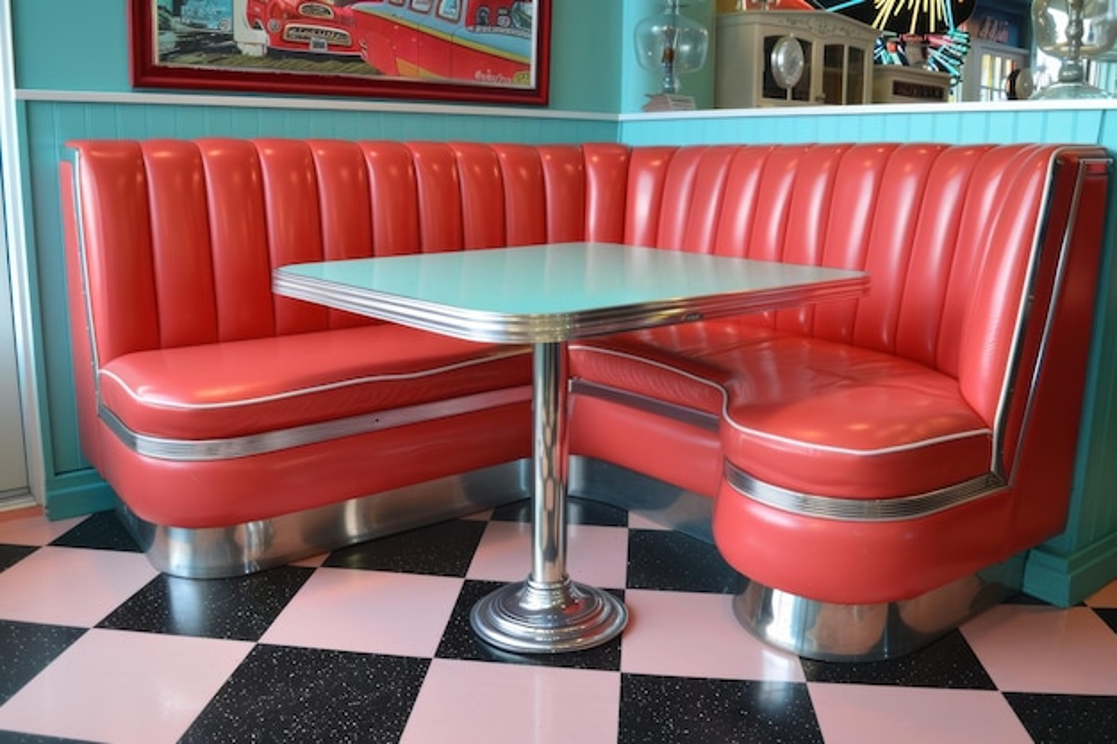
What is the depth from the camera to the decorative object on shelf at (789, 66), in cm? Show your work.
Edges: (785, 36), (789, 90)
Real size across the line of sight ≈ 24.8 cm
Size in the image = √((789 − 785)² + (90 − 36)²) = 54 px
Focal length ≈ 1050 px
Depth = focal length × real size ÷ size in the image = 1050 × 24.8 ÷ 54 = 482.2 cm
